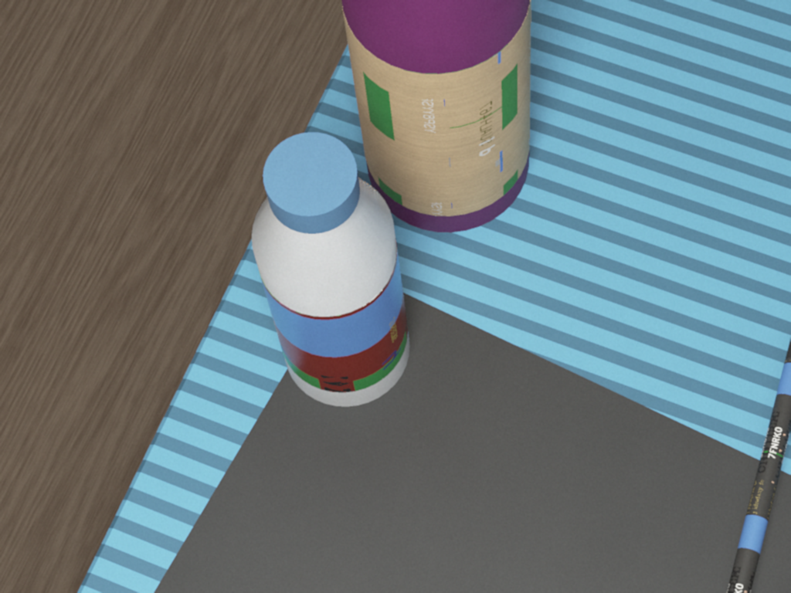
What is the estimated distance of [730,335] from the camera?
2.455 feet

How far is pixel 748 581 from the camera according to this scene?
701 mm

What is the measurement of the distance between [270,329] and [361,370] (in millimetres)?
60

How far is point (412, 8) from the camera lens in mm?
634

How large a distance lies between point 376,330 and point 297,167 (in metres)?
0.090

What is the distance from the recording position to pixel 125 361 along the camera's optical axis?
1.759 m

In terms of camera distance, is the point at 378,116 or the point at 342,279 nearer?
the point at 342,279

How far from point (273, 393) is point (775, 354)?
19.2 centimetres

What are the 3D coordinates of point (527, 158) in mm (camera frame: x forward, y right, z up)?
(767, 52, 54)

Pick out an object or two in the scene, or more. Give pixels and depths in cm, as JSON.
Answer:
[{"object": "bottle", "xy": [330, 272], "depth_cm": 64.4}]

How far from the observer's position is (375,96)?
692 mm

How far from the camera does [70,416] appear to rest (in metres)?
1.740

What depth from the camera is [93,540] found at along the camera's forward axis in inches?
66.62

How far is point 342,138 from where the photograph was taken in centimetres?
79.3

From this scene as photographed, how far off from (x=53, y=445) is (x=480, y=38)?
1.154 m

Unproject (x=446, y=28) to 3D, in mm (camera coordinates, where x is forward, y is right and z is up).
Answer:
(638, 16, 88)

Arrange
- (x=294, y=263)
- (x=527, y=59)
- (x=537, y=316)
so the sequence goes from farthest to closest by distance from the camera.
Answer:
(x=537, y=316)
(x=527, y=59)
(x=294, y=263)

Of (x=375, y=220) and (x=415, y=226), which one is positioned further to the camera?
(x=415, y=226)
